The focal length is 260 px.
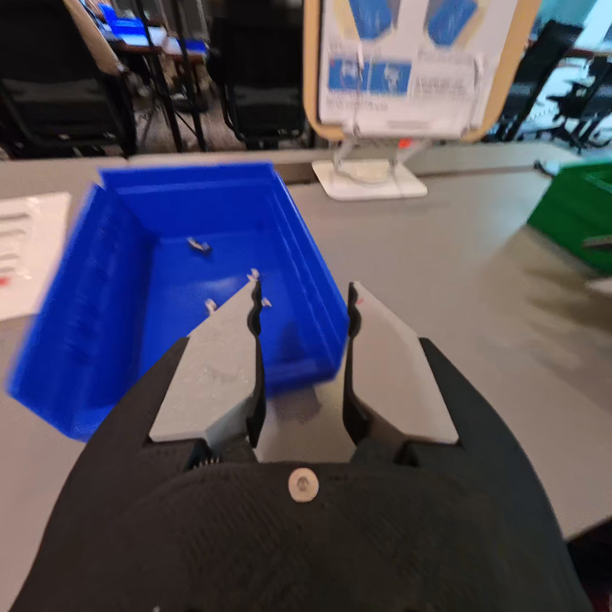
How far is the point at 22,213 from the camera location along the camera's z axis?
0.410m

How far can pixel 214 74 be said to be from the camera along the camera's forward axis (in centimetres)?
149.2

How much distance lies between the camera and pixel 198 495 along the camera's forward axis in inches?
1.89

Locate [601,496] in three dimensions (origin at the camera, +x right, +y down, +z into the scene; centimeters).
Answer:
(25.5, 16.4, 22.1)

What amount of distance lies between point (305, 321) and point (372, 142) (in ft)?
9.586

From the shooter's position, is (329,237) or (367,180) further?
(367,180)

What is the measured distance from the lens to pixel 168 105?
1.913 metres

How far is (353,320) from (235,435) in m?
0.062

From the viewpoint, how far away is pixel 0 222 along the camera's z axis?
15.31 inches

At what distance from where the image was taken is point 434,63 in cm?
37.9

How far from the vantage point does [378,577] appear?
1.55 inches

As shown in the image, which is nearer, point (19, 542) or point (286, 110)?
point (19, 542)

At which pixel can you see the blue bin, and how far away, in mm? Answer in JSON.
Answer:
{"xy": [99, 265], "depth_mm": 256}

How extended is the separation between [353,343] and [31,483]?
284 mm

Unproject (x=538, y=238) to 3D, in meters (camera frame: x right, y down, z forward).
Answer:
(0.424, -0.123, 0.469)

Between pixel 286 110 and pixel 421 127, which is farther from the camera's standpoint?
pixel 286 110

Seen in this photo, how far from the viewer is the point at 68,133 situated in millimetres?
1466

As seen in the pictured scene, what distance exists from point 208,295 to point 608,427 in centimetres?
45.7
